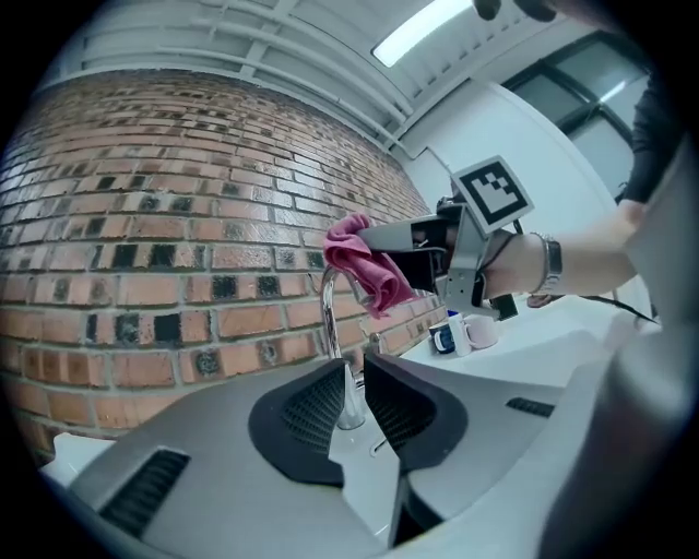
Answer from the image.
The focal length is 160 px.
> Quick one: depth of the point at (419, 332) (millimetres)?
546 mm.
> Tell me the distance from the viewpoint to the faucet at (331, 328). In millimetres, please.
260 mm.
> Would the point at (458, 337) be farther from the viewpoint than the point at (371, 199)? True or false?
False.
